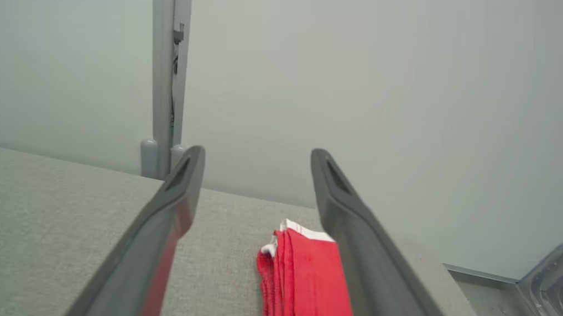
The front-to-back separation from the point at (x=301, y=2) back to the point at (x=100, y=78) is 7 cm.
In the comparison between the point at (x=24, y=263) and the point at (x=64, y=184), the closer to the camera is the point at (x=24, y=263).
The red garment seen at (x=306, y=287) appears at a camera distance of 20 cm.
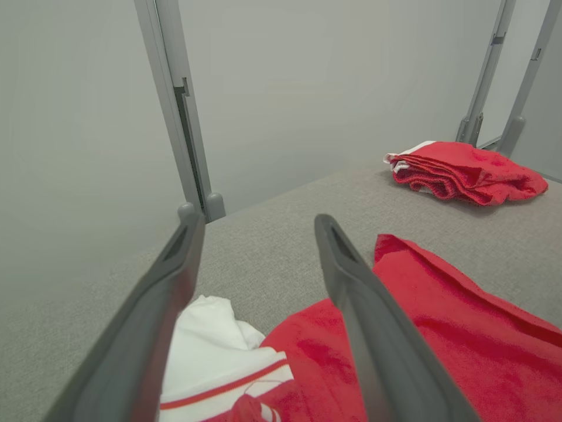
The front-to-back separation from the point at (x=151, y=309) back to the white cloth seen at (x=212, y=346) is 12 cm.
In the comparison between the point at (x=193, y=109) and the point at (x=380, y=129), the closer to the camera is the point at (x=193, y=109).
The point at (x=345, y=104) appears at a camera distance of 75 cm.
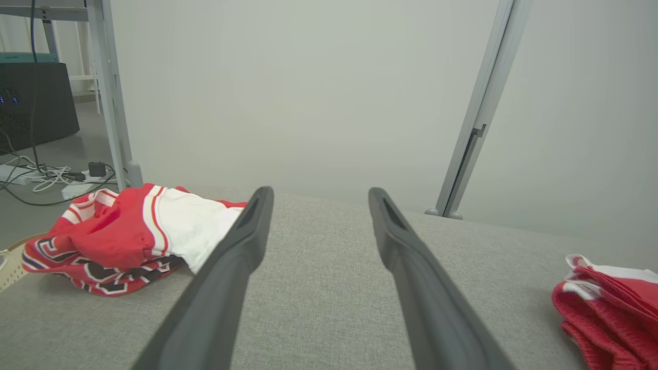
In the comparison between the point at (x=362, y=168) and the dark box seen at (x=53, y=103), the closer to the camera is the point at (x=362, y=168).
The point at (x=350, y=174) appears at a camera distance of 74 cm.
